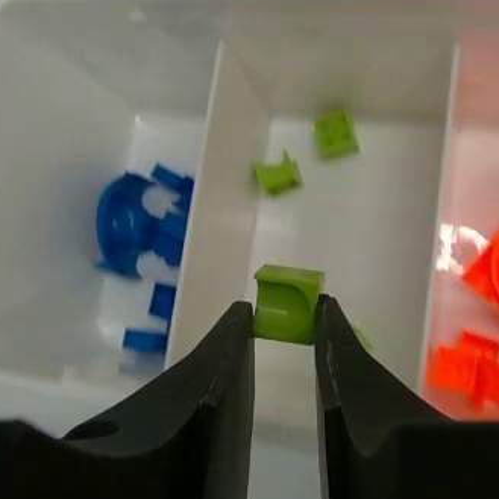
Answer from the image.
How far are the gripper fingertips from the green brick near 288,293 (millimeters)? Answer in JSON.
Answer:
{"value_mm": 16}
